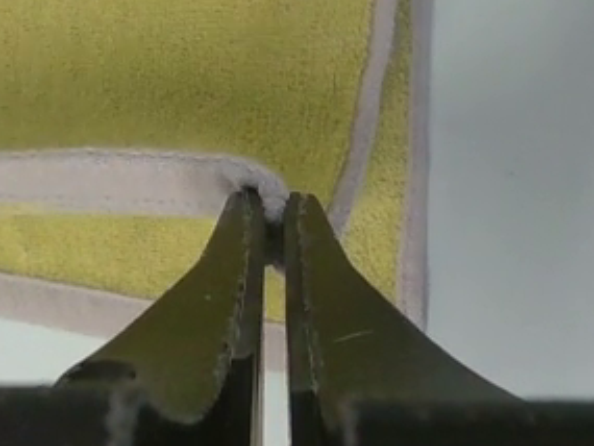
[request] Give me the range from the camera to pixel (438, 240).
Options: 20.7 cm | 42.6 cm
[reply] 20.7 cm
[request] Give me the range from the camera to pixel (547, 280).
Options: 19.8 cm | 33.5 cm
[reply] 19.8 cm
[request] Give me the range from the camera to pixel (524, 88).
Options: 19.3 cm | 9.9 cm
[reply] 19.3 cm
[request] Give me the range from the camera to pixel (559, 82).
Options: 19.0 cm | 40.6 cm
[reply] 19.0 cm
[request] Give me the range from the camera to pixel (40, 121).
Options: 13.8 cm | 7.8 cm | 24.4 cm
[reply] 24.4 cm
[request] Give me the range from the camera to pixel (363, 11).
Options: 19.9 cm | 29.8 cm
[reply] 19.9 cm
